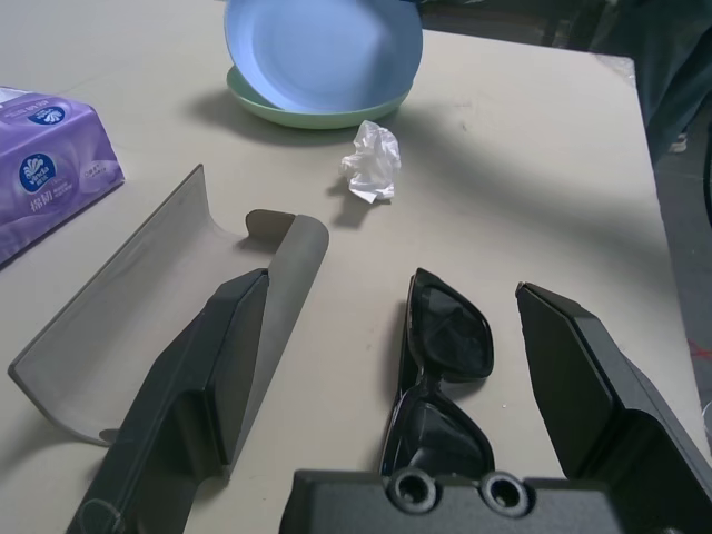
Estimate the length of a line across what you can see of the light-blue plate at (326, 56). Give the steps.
True size ≈ 18.8 cm
Endpoints: (231, 56), (421, 56)
Size in the image = 421 − 231 = 190 px
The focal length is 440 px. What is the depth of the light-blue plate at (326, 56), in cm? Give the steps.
Distance = focal length × true size ÷ size in the image = 440 × 18.8 ÷ 190 = 43.5 cm
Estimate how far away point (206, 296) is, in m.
0.277
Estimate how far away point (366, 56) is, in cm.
45.9
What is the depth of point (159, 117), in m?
0.442
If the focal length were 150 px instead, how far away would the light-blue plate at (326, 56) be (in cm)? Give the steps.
Distance = focal length × true size ÷ size in the image = 150 × 18.8 ÷ 190 = 14.8 cm
